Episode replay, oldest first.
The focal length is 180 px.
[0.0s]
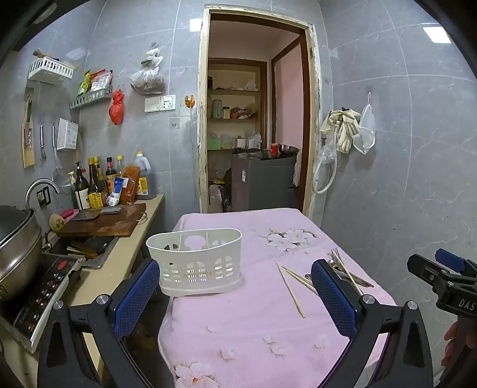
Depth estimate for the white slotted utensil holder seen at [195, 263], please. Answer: ~32.3 cm
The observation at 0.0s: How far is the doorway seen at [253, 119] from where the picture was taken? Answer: ~217.1 cm
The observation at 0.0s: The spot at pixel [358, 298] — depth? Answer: ~6.4 cm
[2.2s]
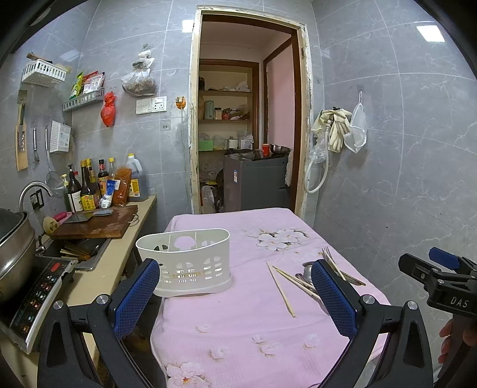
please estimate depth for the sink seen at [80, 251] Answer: ~44.5 cm
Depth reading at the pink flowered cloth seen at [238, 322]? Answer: ~29.1 cm
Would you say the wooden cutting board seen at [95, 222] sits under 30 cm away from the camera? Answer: No
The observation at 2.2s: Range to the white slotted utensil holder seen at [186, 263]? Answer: ~32.2 cm
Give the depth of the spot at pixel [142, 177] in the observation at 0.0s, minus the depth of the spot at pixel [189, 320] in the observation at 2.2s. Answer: 54.5 cm
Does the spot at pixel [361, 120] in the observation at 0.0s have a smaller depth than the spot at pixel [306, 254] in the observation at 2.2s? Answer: No
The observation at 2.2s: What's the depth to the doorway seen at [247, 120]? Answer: ~217.3 cm
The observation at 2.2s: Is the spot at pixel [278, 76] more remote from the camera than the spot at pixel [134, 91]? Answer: Yes
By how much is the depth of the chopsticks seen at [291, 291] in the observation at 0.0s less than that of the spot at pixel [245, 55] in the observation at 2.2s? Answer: 138.1 cm
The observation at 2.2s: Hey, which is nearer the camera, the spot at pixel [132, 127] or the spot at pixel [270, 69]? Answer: The spot at pixel [132, 127]
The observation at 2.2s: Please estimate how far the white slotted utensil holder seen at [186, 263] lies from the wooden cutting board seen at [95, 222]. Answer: ~52.3 cm
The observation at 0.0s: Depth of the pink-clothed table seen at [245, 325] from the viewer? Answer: ~28.5 cm
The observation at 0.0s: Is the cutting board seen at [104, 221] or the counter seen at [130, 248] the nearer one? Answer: The counter
